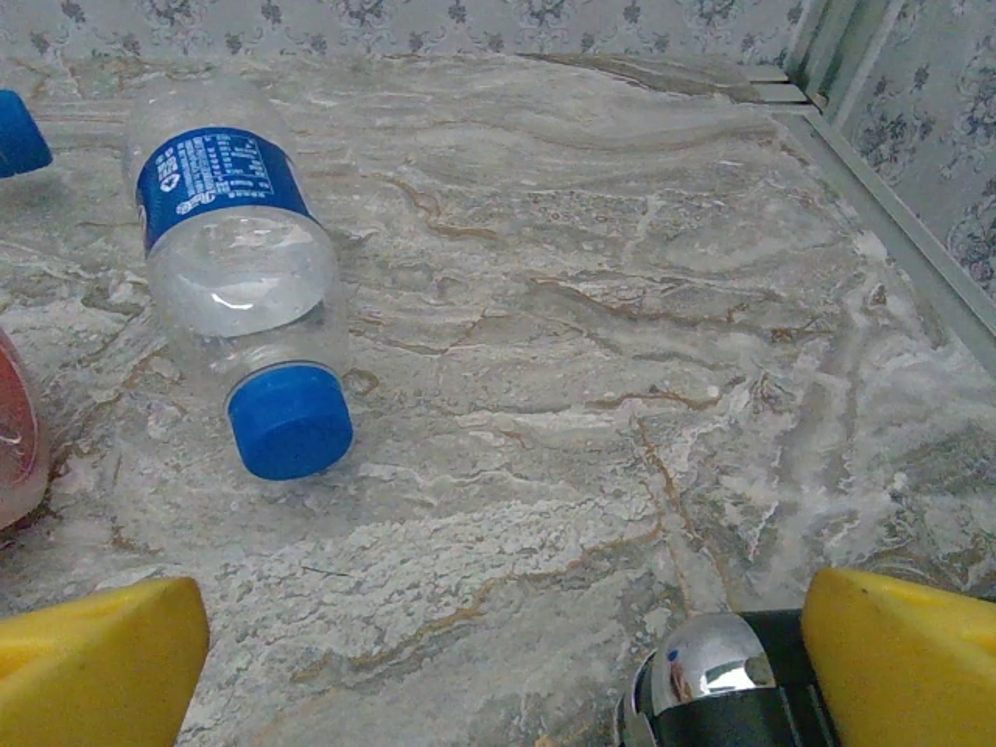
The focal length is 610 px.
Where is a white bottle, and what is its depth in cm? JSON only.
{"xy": [243, 273], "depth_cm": 17.1}
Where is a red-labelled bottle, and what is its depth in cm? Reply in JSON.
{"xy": [22, 436], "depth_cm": 16.3}
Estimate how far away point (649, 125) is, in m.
0.333
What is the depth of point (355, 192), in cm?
28.1
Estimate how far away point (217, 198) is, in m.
0.179
